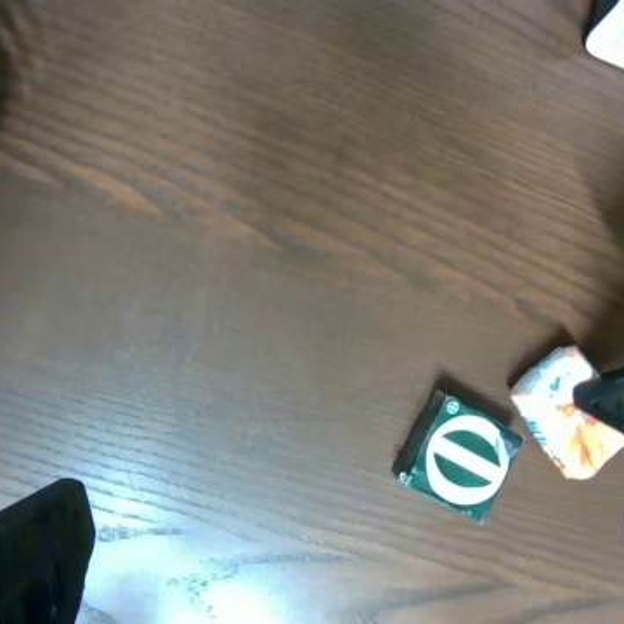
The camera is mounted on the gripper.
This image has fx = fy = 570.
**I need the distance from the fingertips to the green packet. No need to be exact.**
0.27 metres, roughly.

